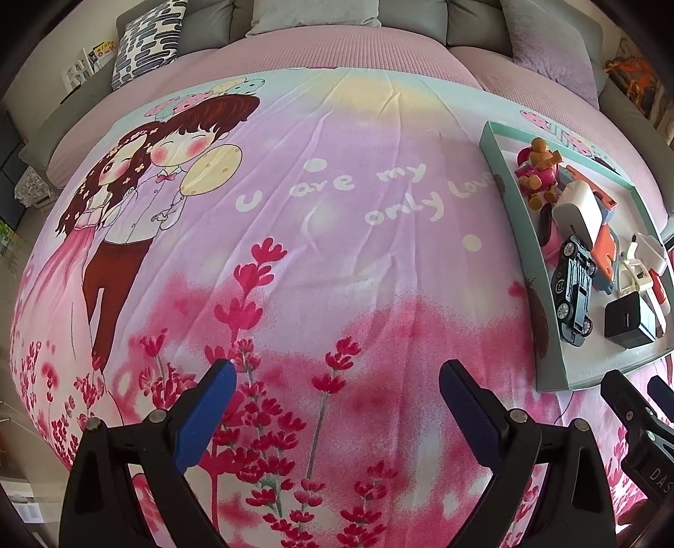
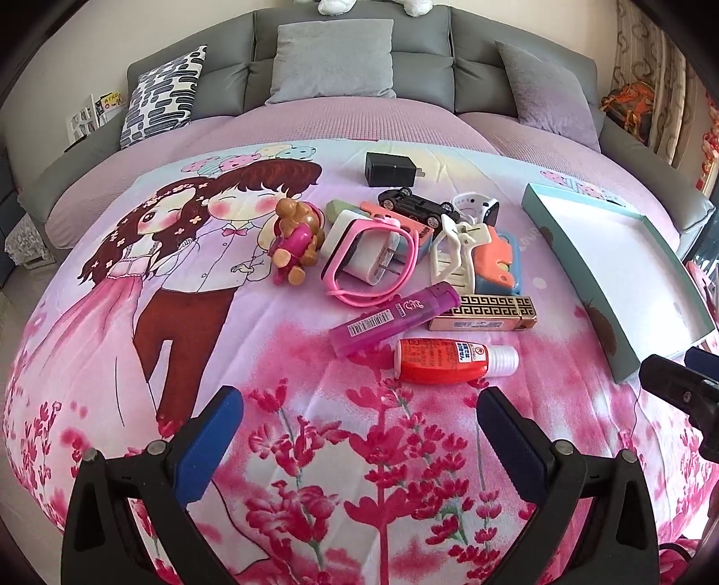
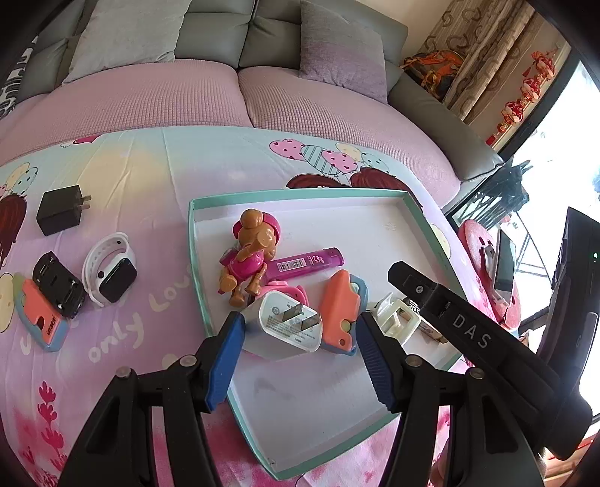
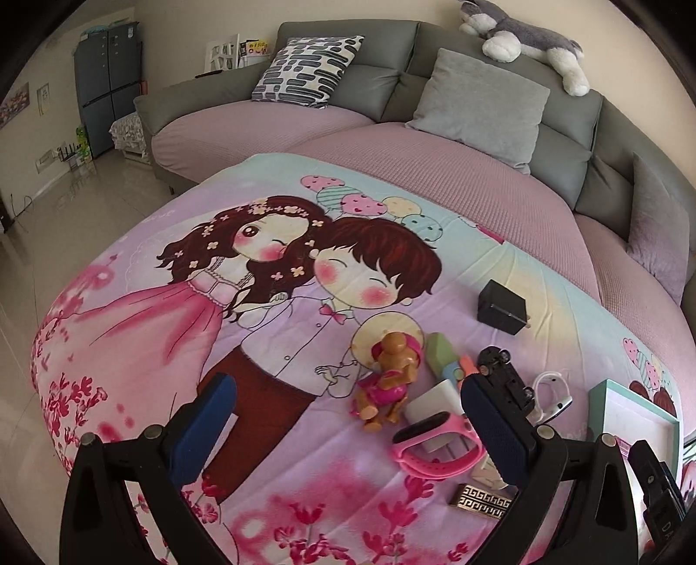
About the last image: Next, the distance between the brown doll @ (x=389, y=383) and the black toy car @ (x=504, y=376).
11.4 cm

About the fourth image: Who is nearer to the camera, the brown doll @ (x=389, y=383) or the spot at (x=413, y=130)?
the brown doll @ (x=389, y=383)

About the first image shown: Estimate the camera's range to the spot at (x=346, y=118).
21.5 cm

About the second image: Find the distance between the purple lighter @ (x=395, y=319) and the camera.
15.7 cm

